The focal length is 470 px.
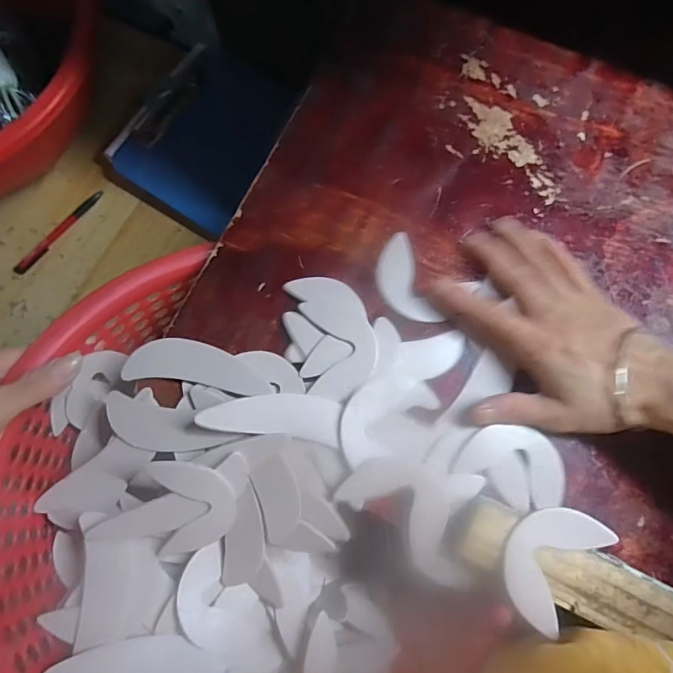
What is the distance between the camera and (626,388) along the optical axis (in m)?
0.26

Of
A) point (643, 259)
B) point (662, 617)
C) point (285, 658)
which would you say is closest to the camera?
point (662, 617)

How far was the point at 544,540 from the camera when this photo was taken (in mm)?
263

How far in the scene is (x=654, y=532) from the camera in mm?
287

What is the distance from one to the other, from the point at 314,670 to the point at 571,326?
27.0cm

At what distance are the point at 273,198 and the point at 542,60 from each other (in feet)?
0.79

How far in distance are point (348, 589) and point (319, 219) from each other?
269mm

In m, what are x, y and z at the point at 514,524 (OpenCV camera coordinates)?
(0.101, 0.107, 0.267)

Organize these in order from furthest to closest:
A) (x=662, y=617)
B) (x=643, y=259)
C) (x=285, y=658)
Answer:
1. (x=643, y=259)
2. (x=285, y=658)
3. (x=662, y=617)

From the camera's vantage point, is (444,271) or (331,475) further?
(444,271)

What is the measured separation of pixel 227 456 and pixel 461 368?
0.16 meters

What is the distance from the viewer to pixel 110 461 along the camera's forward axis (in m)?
0.29

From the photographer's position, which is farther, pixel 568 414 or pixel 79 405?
pixel 79 405

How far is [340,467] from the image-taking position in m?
0.28

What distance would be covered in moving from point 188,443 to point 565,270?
0.26 metres

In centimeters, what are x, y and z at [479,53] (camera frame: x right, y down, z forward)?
(11.2, -22.2, 36.9)

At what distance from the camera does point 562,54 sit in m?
0.37

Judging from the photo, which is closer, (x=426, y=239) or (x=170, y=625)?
(x=170, y=625)

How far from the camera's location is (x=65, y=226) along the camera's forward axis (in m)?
0.57

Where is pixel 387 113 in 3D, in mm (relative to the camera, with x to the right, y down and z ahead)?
(38, -166, 351)

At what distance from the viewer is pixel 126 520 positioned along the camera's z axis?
28.1 cm

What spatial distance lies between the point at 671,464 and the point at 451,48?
13.38 inches

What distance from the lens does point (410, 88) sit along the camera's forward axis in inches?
14.14
